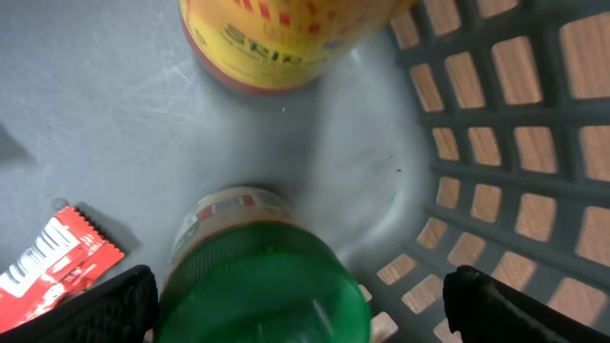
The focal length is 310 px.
how much left or right till im lined up with the red-and-white packet near column 69, row 257
Give it in inches. A rough figure will do.
left: 4in
